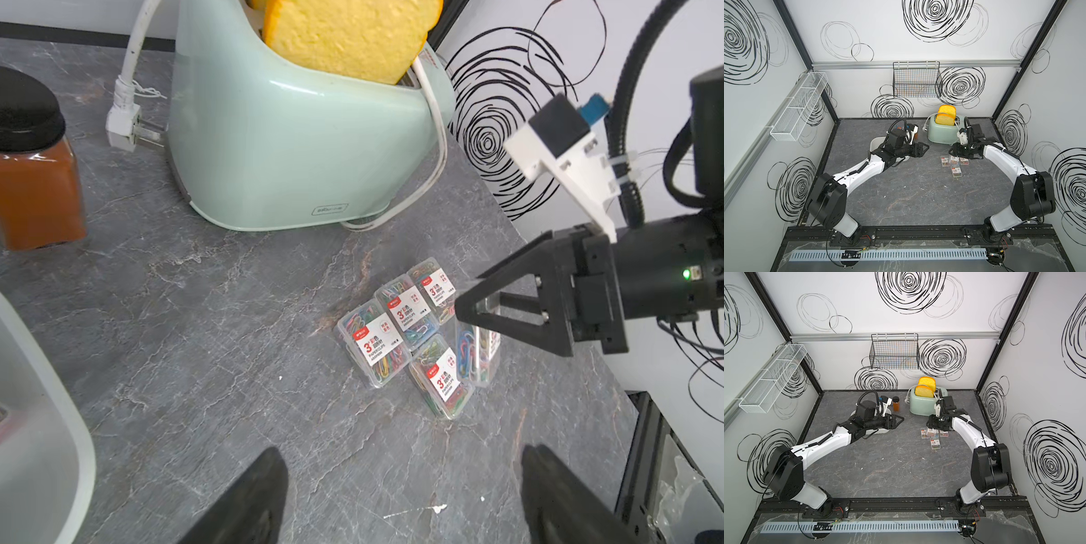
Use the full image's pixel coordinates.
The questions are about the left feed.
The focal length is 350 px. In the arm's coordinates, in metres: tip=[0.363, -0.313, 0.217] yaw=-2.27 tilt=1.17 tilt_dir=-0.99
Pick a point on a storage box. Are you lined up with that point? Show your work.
Storage box: pixel (73, 433)
Spot straight below the gripper: (237, 499)
Error right in the picture: about -0.093 m
Error up in the picture: about 0.020 m
Picture right, in the arm's axes = (cos(yaw), sin(yaw)) = (cos(-2.27), sin(-2.27)) = (-0.644, -0.765)
Picture up, in the arm's axes = (-sin(yaw), cos(yaw)) = (0.765, -0.644)
Move = error right * picture right + error up * picture up = -0.093 * (-0.644, -0.765) + 0.020 * (0.765, -0.644) = (0.075, 0.058) m
Goal = tip + move = (0.363, -0.313) + (0.075, 0.058) = (0.438, -0.255) m
Length of the move = sqrt(0.075^2 + 0.058^2) = 0.095 m
Lined up (within 0.02 m)? 0.095 >= 0.02, so no
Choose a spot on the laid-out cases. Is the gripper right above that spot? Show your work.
Laid-out cases: pixel (398, 325)
Spot straight below the gripper: (237, 499)
Error right in the picture: about 0.114 m
Error up in the picture: about 0.141 m
Picture right, in the arm's axes = (cos(yaw), sin(yaw)) = (cos(-2.27), sin(-2.27)) = (-0.644, -0.765)
Picture up, in the arm's axes = (-sin(yaw), cos(yaw)) = (0.765, -0.644)
Move = error right * picture right + error up * picture up = 0.114 * (-0.644, -0.765) + 0.141 * (0.765, -0.644) = (0.034, -0.178) m
Goal = tip + move = (0.363, -0.313) + (0.034, -0.178) = (0.397, -0.491) m
Length of the move = sqrt(0.034^2 + (-0.178)^2) = 0.181 m
Lined up (within 0.02 m)? 0.181 >= 0.02, so no
